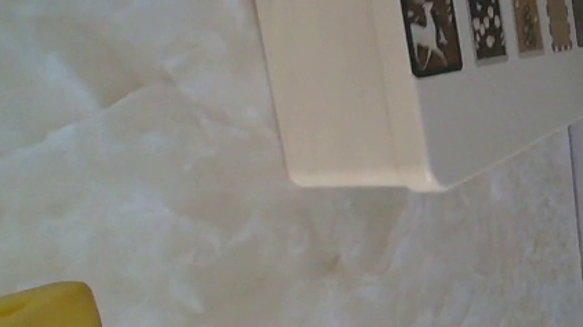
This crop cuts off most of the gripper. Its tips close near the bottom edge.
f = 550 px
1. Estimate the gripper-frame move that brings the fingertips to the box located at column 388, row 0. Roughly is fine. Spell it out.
One centimetre right; two centimetres up; fourteen centimetres forward.
